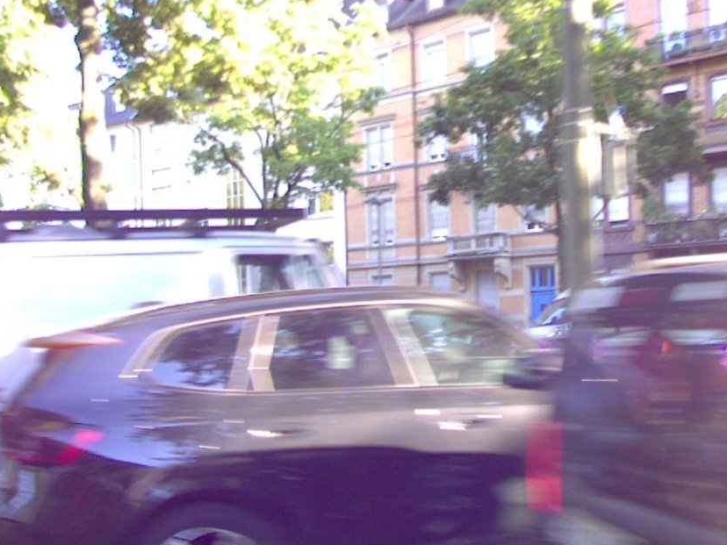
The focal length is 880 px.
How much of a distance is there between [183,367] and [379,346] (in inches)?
36.7

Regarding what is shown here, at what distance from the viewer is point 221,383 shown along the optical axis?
3.95m

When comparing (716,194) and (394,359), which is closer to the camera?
(394,359)

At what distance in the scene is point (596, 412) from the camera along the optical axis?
120 inches

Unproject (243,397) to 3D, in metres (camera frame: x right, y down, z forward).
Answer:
(-0.54, 0.56, 4.02)

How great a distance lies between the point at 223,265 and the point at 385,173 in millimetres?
37683

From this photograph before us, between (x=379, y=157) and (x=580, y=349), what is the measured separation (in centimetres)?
4158

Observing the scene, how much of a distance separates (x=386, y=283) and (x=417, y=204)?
38.0 m

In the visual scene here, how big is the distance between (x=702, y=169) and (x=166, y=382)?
2335 centimetres

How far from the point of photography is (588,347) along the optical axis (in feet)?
9.75

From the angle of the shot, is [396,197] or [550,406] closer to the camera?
[550,406]

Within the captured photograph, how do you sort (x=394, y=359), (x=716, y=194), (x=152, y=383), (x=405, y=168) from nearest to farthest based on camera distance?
(x=152, y=383), (x=394, y=359), (x=716, y=194), (x=405, y=168)

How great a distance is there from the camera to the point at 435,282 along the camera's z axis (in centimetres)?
459

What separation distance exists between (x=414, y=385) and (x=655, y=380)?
175 cm

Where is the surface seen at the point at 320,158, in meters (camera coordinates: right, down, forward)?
(-1.19, -3.21, 25.93)

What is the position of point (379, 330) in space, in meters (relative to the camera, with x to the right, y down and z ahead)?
(0.08, 0.28, 4.32)

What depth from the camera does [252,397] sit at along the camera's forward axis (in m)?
4.01

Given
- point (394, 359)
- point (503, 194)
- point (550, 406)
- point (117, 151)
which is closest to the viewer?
point (550, 406)

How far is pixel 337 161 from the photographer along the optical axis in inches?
1025

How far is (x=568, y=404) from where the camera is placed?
3.12 meters

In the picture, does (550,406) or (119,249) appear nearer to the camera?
(550,406)

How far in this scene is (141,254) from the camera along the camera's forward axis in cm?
632

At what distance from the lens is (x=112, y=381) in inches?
151
